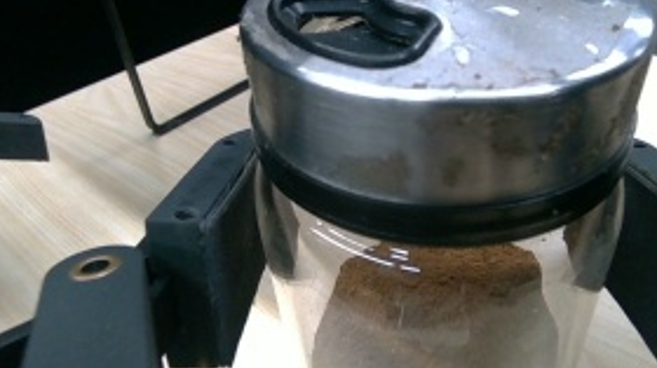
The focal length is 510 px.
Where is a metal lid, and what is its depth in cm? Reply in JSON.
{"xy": [446, 59], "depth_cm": 4.9}
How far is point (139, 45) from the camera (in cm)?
122.6
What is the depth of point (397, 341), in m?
0.062
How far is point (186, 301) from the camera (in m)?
0.068
